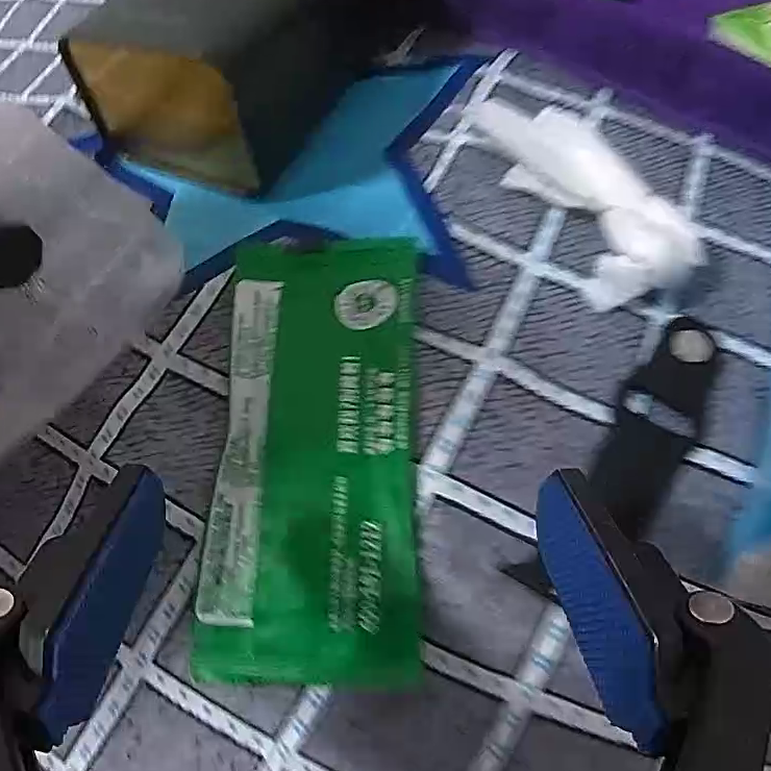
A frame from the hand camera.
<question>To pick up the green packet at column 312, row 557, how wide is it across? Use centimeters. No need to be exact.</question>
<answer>Roughly 5 centimeters.</answer>
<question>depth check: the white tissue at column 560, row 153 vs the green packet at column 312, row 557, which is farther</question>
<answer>The farther one is the white tissue.</answer>
